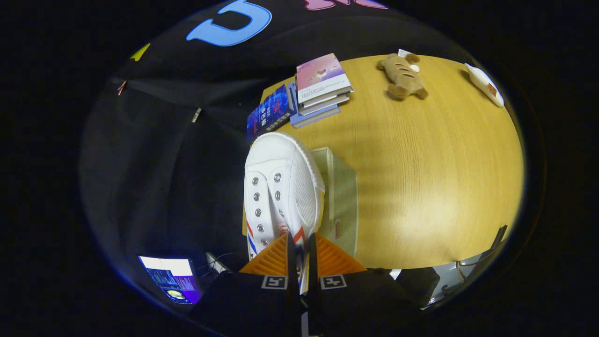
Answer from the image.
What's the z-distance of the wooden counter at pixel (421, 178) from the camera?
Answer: About 0.279m
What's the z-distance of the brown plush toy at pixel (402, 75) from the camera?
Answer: About 0.264m
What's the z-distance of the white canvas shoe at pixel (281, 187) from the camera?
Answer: About 0.134m
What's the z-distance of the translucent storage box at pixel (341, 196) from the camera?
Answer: About 0.251m
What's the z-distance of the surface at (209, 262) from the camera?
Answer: About 0.705m
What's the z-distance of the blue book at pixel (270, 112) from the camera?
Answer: About 0.516m
